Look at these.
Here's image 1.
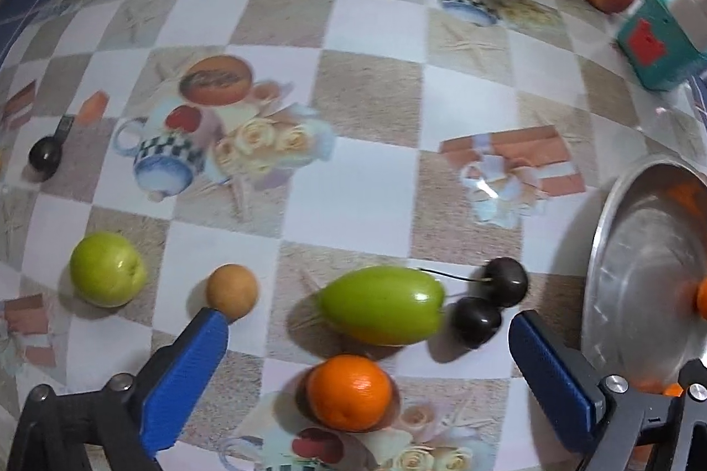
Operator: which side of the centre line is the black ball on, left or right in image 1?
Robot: right
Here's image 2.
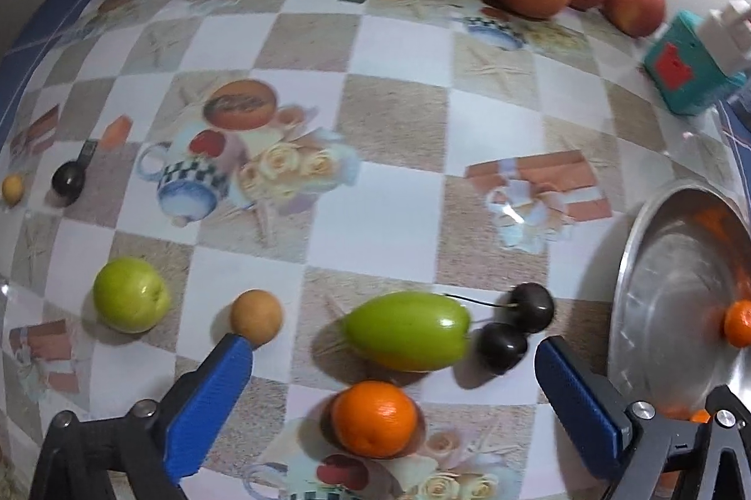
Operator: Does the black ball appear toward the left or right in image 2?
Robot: right
